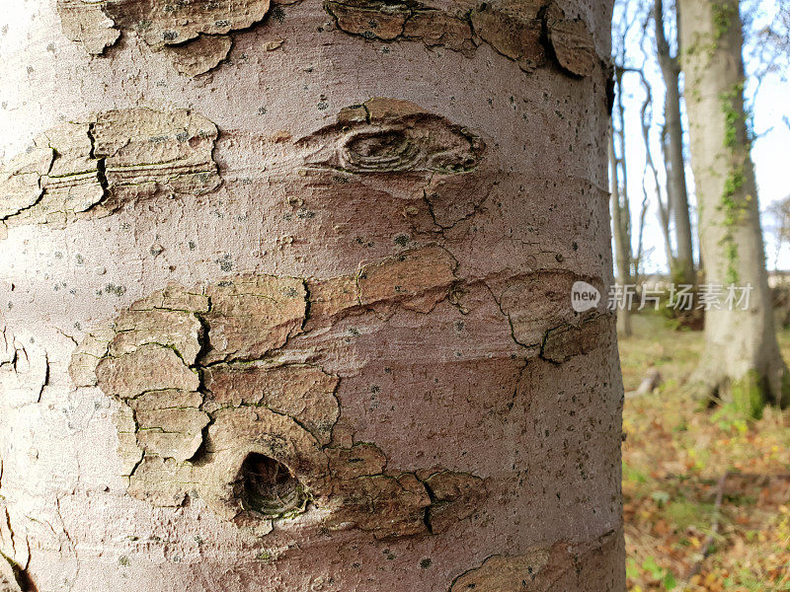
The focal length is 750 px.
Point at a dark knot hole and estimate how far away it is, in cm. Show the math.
Position in the image: (270, 487)
Opposite edges: (241, 469), (303, 509)
Size in the image = sqrt((303 - 241)^2 + (509 - 469)^2) = 74 px
True size: about 4.1 cm
Distance from the camera = focal length * true size / size in the image = 750 * 4.1 / 74 = 41.6 cm
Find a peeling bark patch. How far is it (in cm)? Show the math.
Position in the image: (262, 403)
Opposite edges: (75, 352), (481, 480)
Size in the image = sqrt((481 - 75)^2 + (480 - 352)^2) = 426 px
True size: about 22.9 cm
Distance from the camera = focal length * true size / size in the image = 750 * 22.9 / 426 = 40.3 cm
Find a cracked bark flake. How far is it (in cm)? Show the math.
Position in the image: (279, 393)
Opposite edges: (204, 374), (339, 408)
Size in the image = sqrt((339 - 204)^2 + (408 - 374)^2) = 139 px
True size: about 7.4 cm
Distance from the camera = focal length * true size / size in the image = 750 * 7.4 / 139 = 39.9 cm
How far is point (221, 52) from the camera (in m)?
0.402
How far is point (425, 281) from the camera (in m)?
0.411
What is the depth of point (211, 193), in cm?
40.1
